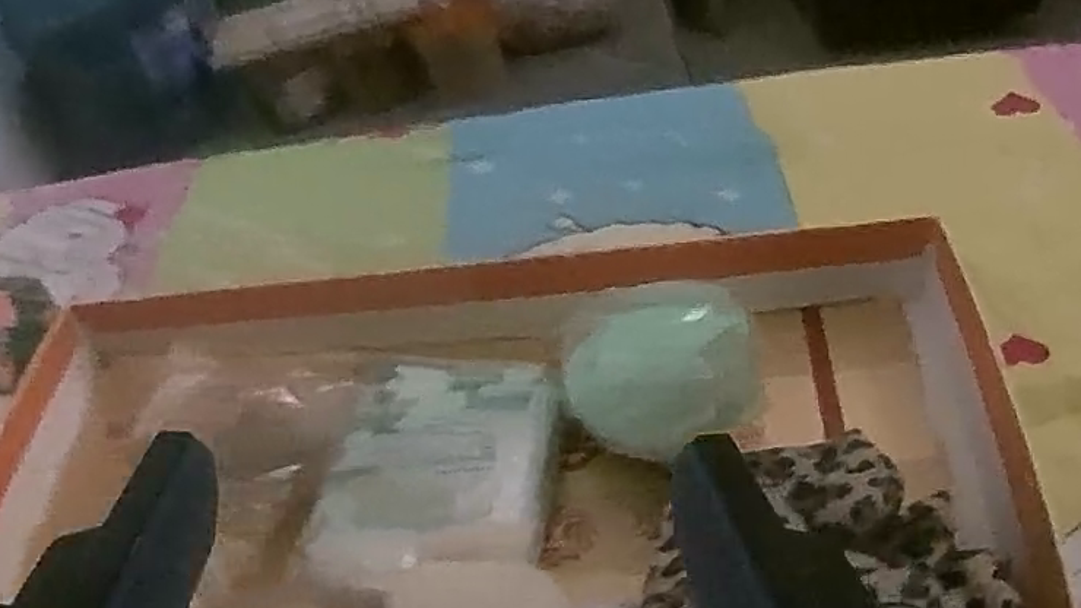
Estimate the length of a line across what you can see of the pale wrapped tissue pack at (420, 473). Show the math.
Physical size ≈ 5.7 cm
Opposite edges: (330, 468), (551, 481)
Size in pixels = √((551 − 330)² + (481 − 468)²) = 221 px
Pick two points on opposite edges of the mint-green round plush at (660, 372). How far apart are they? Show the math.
Physical size ≈ 5.1 cm
Opposite edges: (574, 417), (753, 324)
Size in pixels = √((753 − 574)² + (417 − 324)²) = 202 px
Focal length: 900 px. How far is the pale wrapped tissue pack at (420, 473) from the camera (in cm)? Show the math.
Depth = focal length × physical size / size in pixels = 900 × 5.7 / 221 = 23.2 cm
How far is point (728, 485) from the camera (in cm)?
9.9
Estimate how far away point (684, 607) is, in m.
0.164
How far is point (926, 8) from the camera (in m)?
1.704
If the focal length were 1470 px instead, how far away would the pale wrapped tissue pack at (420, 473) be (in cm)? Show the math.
Depth = focal length × physical size / size in pixels = 1470 × 5.7 / 221 = 37.9 cm
